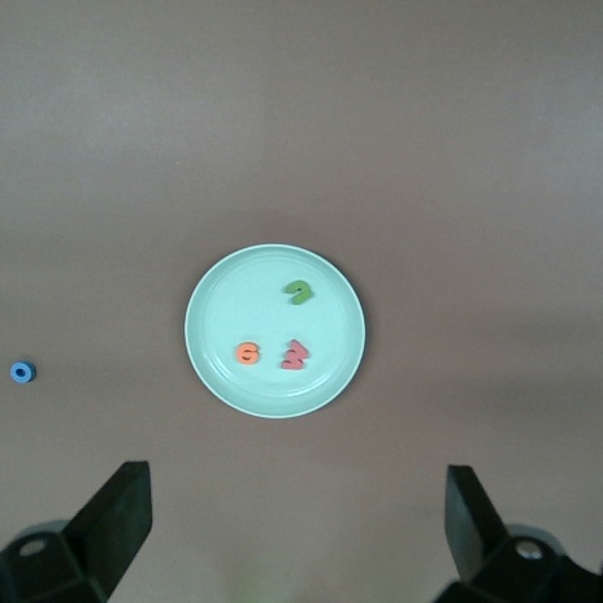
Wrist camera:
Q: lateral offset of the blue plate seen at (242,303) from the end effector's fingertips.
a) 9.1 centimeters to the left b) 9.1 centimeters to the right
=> a
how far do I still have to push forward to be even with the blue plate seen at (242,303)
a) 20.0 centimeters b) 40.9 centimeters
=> b
